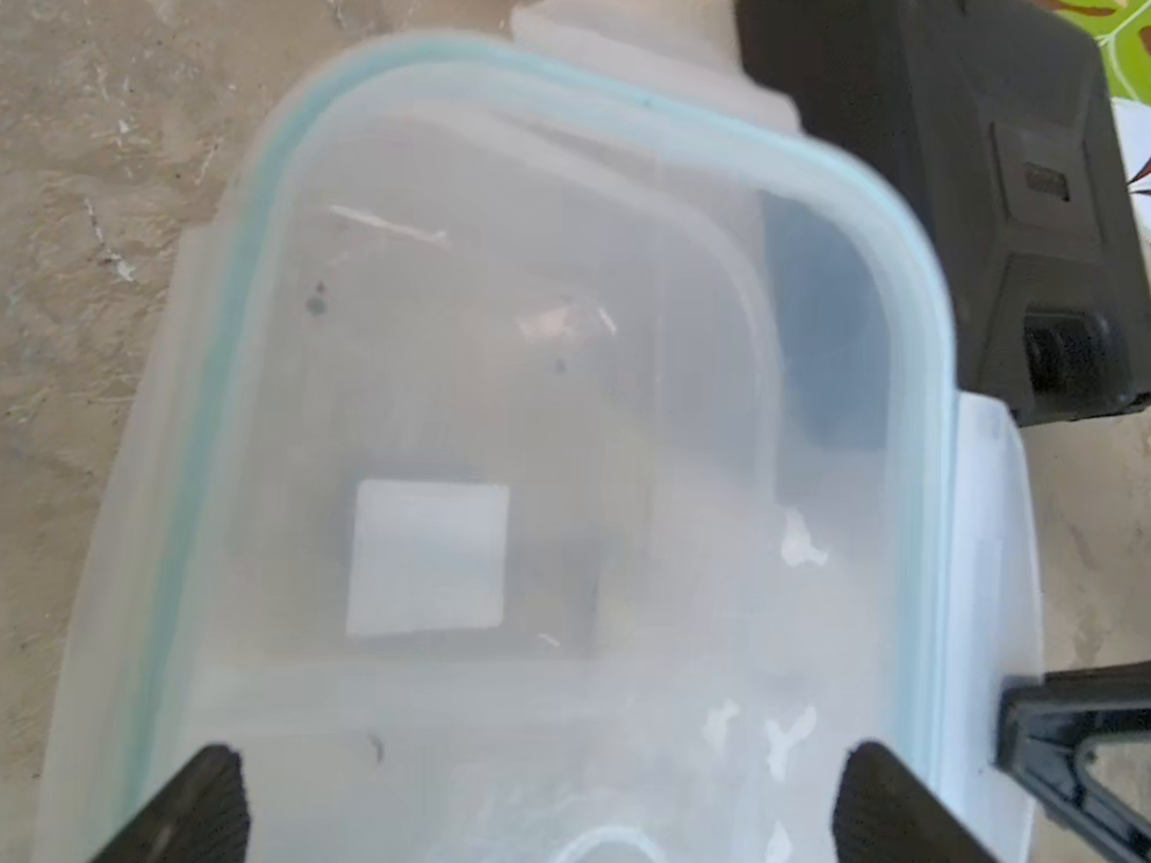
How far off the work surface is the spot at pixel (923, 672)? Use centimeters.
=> It's 10 centimeters up.
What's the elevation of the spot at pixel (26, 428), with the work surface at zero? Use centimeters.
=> Its height is 0 centimeters.
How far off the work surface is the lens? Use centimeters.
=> It's 19 centimeters up.
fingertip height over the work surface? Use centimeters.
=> The tips are 11 centimeters up.
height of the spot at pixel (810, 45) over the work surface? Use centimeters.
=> Its height is 4 centimeters.
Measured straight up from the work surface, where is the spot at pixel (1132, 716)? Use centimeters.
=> Its height is 13 centimeters.
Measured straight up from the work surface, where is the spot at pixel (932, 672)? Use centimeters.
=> Its height is 10 centimeters.
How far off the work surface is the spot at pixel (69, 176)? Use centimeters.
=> It's 0 centimeters up.
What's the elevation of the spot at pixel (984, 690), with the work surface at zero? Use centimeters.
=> It's 11 centimeters up.
